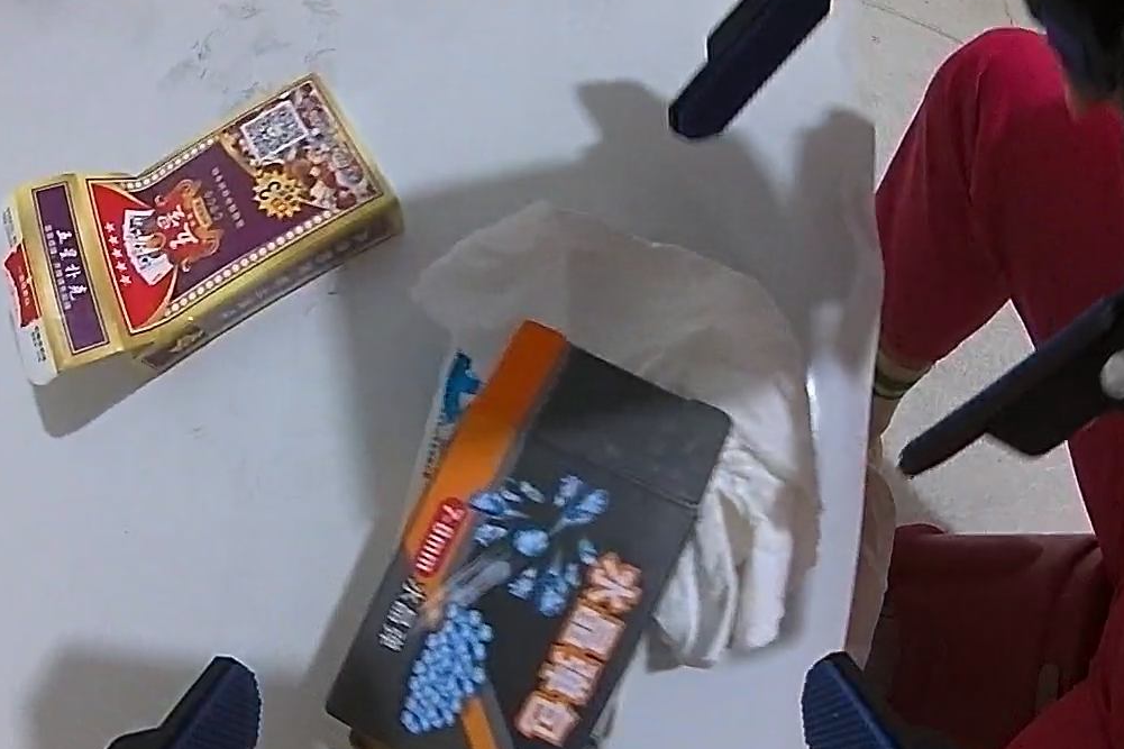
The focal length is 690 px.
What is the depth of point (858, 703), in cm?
8.9
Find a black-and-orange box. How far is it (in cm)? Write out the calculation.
Pixel: (549, 526)
Edge pixels: (407, 523), (640, 635)
Apparent size = √((640 - 407)² + (635 - 523)²) = 259 px
Actual size ≈ 4.9 cm
Distance = focal length × actual size / apparent size = 690 × 4.9 / 259 = 13.1 cm
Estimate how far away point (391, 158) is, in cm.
19.7
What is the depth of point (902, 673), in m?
0.558
